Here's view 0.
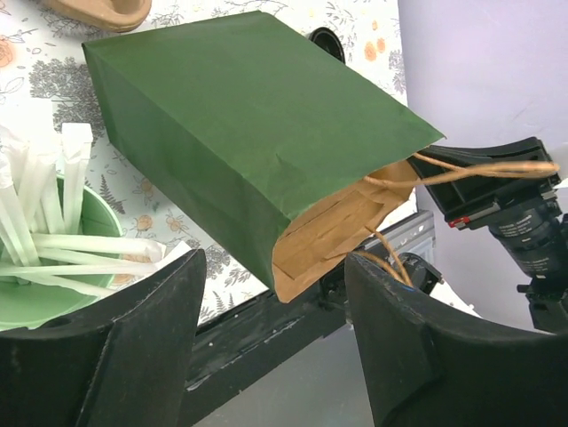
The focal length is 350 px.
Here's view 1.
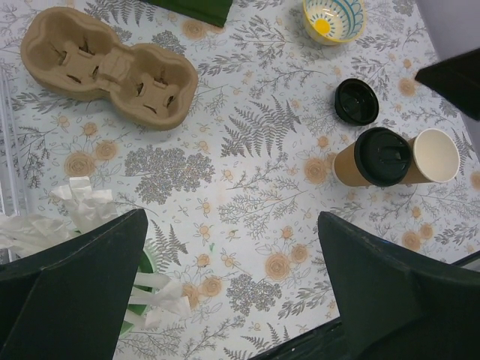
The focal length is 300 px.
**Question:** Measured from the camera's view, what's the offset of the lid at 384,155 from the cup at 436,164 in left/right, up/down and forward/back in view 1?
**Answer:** Left 103 mm, up 10 mm and back 41 mm

